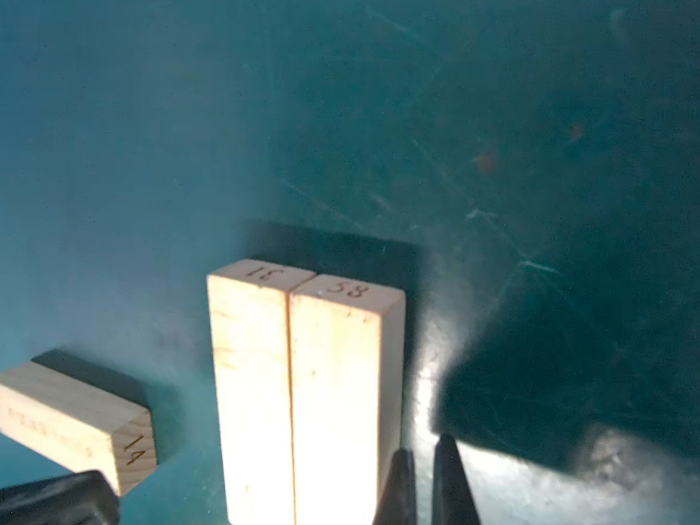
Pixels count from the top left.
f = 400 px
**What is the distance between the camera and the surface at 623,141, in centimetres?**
6.6cm

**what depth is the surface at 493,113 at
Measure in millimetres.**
76mm

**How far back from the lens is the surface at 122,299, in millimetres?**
154mm

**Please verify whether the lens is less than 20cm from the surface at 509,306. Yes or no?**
yes

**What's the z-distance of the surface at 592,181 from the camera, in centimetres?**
7.0cm

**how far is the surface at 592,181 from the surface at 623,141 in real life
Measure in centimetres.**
0.8cm

